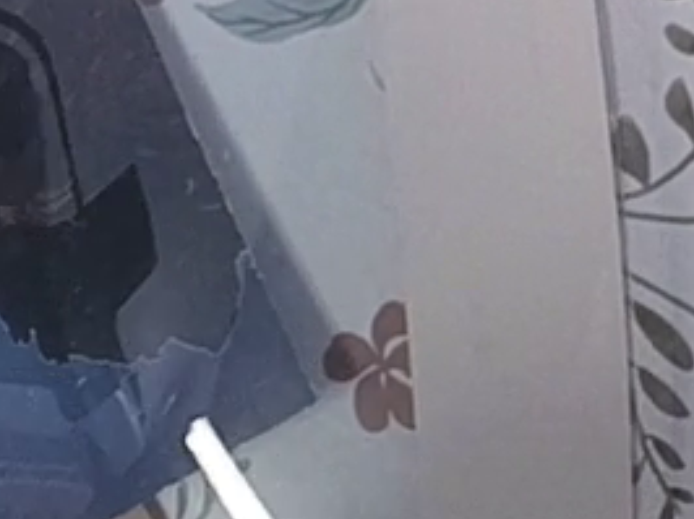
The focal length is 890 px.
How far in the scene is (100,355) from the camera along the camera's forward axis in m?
0.133

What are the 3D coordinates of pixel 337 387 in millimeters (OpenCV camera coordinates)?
(-1, 16, 112)

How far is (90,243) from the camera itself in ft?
0.435

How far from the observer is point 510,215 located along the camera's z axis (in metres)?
0.098

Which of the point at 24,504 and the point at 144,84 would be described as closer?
the point at 144,84

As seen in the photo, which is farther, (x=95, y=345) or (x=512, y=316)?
(x=95, y=345)

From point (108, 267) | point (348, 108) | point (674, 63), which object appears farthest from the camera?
point (108, 267)

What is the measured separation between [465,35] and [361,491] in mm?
58

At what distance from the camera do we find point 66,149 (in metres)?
0.134

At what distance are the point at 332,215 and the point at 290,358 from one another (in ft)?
0.065

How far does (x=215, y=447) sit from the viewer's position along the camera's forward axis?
0.403 feet

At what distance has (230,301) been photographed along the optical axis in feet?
0.391

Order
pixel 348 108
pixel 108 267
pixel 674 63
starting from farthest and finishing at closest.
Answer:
pixel 108 267, pixel 348 108, pixel 674 63

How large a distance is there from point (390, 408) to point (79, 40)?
0.074 meters

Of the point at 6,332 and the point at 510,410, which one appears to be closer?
the point at 510,410

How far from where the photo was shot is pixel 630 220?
0.298 ft

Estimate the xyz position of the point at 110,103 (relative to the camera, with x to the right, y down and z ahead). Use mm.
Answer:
(-35, -23, 129)

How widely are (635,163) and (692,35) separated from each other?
0.049ft

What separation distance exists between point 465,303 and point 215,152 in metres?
0.041

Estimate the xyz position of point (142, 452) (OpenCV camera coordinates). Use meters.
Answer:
(-0.031, 0.029, 0.130)

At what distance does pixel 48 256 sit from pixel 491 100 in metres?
0.078

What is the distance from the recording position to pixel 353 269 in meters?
0.109

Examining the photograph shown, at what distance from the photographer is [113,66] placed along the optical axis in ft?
0.420
